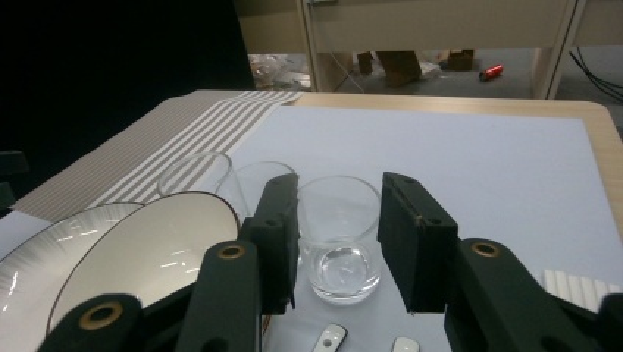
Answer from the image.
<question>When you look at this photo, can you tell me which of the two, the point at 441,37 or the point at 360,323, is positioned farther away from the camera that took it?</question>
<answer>point at 441,37</answer>
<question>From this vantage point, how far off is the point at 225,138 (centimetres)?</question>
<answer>52.8</answer>
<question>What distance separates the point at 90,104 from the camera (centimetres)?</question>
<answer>102.5</answer>
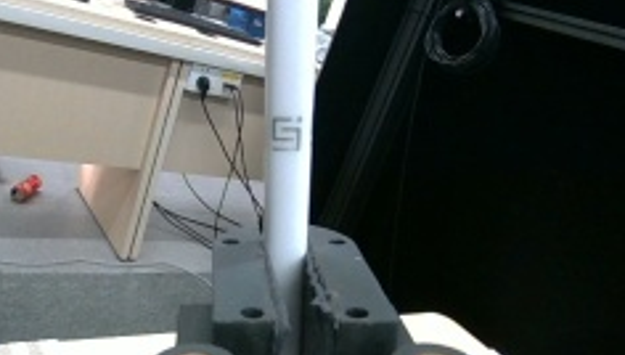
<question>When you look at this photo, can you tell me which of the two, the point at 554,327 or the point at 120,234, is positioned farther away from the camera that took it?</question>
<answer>point at 120,234</answer>
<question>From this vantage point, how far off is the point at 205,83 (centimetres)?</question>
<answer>168.8</answer>
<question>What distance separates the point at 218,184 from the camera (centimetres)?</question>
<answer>261.1</answer>
